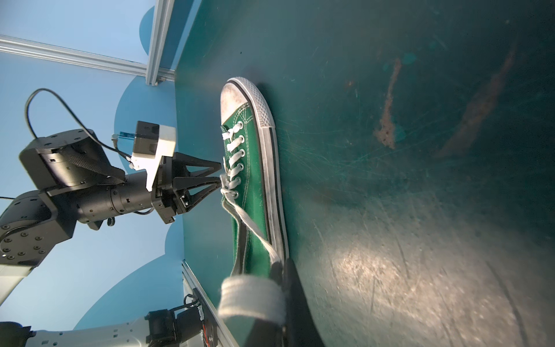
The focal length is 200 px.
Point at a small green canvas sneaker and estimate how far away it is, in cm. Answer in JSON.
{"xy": [253, 297], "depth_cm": 7.1}
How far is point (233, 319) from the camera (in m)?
0.39
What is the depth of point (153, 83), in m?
0.76
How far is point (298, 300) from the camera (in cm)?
7.0
